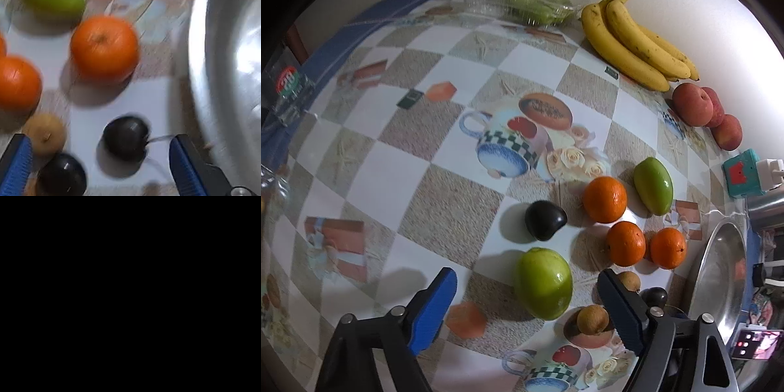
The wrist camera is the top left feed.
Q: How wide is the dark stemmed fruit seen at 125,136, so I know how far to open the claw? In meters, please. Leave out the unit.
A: 0.024
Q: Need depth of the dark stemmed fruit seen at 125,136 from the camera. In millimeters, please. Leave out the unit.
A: 140
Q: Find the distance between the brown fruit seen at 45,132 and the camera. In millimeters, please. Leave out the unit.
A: 147
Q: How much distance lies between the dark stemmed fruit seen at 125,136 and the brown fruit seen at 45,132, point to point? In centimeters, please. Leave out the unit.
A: 4.2
